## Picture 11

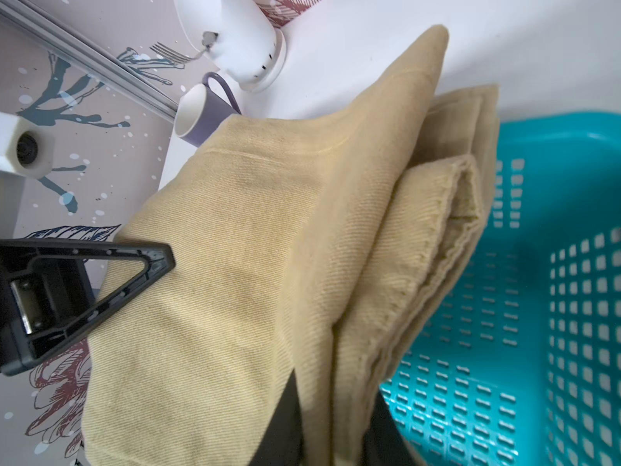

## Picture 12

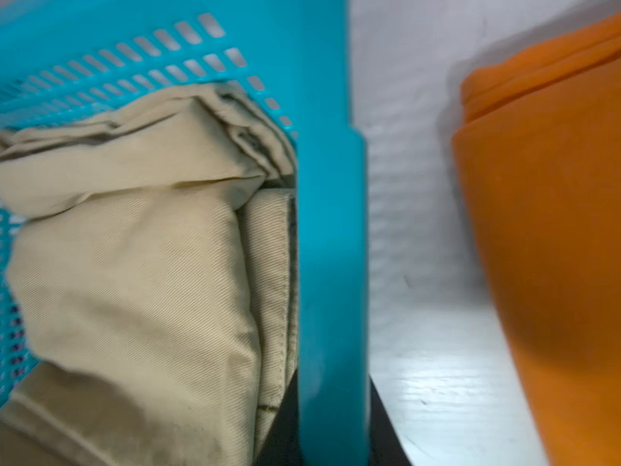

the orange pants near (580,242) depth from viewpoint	10.0 cm.
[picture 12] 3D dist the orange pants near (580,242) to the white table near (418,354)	9.1 cm.
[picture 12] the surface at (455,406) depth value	14.1 cm.
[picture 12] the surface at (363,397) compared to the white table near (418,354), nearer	The surface at (363,397).
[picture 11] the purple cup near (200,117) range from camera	37.5 cm.
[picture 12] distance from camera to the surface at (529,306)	11.1 cm.
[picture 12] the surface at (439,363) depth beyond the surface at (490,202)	2.8 cm.
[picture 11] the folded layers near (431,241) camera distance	7.4 cm.
